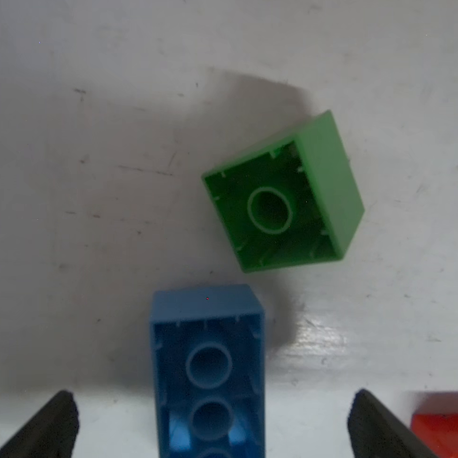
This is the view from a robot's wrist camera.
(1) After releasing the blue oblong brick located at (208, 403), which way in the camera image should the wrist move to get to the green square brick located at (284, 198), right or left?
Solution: right
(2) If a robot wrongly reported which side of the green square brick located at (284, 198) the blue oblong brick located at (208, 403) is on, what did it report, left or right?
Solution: right
